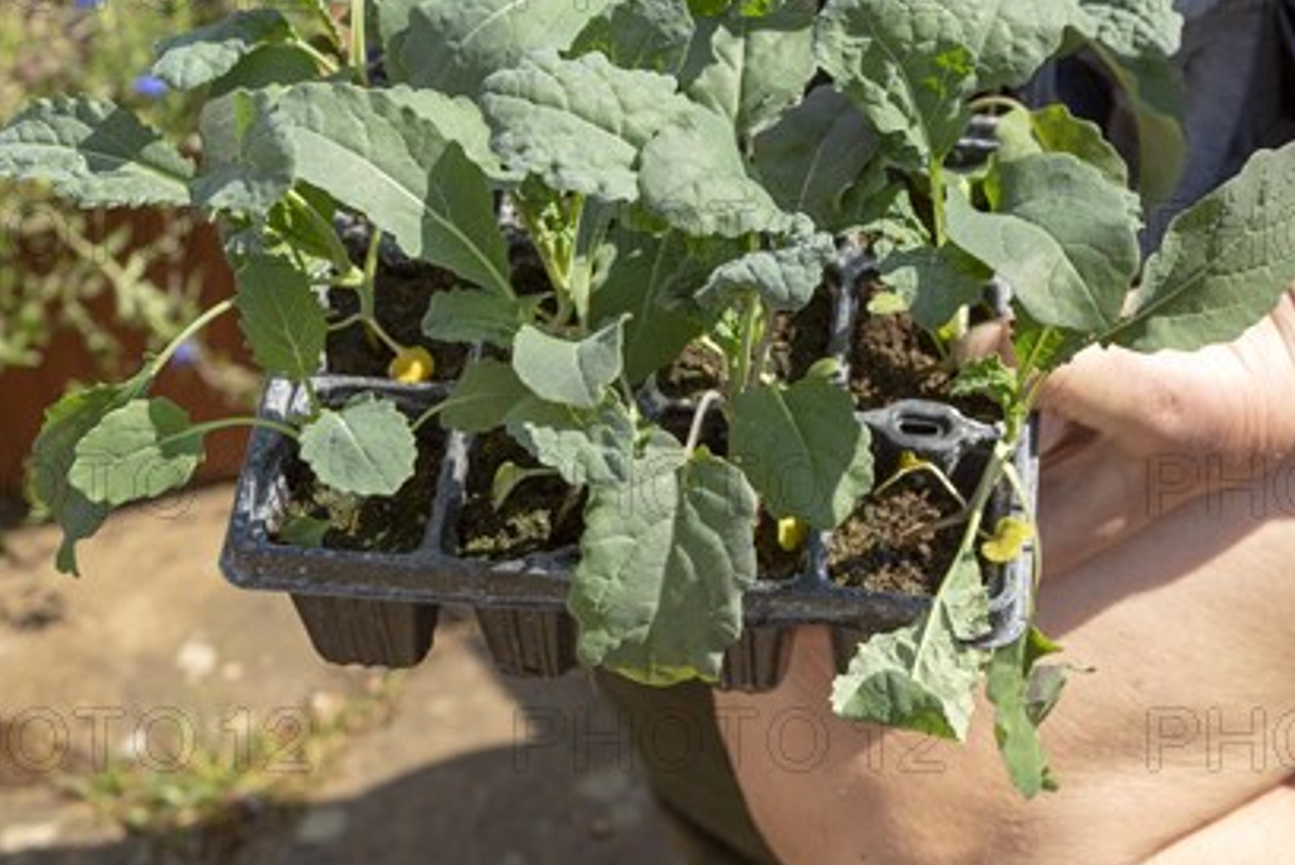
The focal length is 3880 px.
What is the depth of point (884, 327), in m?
1.21
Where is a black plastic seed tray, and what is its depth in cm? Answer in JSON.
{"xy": [539, 584], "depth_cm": 110.1}
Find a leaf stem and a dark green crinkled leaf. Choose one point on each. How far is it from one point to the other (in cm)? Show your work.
Leaf stem: at (368, 293), depth ≈ 116.2 cm
Dark green crinkled leaf: at (394, 175), depth ≈ 109.7 cm
Difference in the image plane ≈ 3.8 cm
Depth difference = 116.2 - 109.7 = 6.5 cm
Distance = √(difference in the image plane² + depth difference²) = √(3.8² + 6.5²) = 7.5 cm
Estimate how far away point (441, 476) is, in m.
1.13
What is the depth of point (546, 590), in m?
1.10
